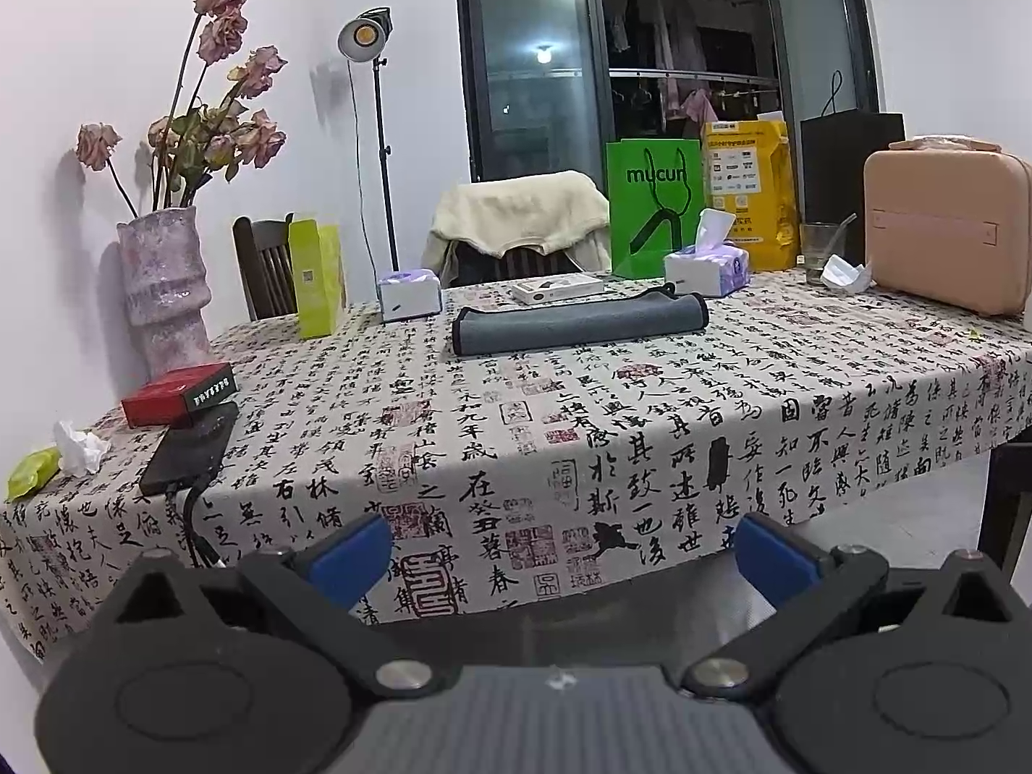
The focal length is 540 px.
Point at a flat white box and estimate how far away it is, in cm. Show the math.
Position in the image: (557, 289)
Edges: (512, 294), (605, 282)
Size in pixels = √((605 − 512)² + (294 − 282)²) = 94 px
Actual size ≈ 15.7 cm
Depth = focal length × actual size / size in pixels = 540 × 15.7 / 94 = 90.2 cm
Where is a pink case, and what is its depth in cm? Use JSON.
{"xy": [955, 231], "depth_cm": 61.0}
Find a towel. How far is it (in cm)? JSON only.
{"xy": [579, 329], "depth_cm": 60.8}
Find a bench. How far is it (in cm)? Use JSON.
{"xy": [640, 437], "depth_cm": 38.6}
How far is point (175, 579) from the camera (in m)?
0.069
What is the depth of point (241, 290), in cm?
108.1
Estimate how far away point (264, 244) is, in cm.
114.0
